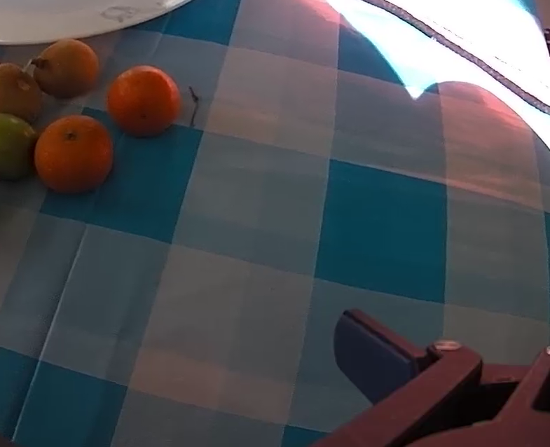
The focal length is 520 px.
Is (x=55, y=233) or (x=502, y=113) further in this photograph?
(x=502, y=113)

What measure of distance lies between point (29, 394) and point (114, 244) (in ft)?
0.218

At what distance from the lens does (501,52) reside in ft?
0.913

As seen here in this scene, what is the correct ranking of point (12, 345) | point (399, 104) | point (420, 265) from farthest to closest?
point (399, 104)
point (420, 265)
point (12, 345)

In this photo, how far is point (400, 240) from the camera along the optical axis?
0.216 m

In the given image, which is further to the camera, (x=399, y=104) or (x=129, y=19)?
(x=399, y=104)

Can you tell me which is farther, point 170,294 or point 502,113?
point 502,113

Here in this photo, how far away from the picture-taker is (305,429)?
0.575 ft

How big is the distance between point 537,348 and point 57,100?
243mm

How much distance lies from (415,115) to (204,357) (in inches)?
6.09

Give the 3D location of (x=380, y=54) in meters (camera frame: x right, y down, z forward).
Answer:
(0.059, -0.089, 0.269)

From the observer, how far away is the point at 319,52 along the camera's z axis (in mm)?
261

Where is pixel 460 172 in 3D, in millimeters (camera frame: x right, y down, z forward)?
(90, -23, 238)

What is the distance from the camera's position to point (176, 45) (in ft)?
0.817

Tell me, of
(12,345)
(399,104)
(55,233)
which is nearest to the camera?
(12,345)

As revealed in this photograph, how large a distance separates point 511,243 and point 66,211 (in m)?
0.196

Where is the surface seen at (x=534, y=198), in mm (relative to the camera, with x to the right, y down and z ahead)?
(132, -10, 240)

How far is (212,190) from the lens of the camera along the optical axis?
0.212 metres

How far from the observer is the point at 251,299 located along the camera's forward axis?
194 mm

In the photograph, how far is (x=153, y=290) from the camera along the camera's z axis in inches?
7.42

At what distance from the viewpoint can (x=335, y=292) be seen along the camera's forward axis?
7.91 inches

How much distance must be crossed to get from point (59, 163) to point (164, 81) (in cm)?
5.5

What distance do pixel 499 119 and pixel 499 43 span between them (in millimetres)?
57
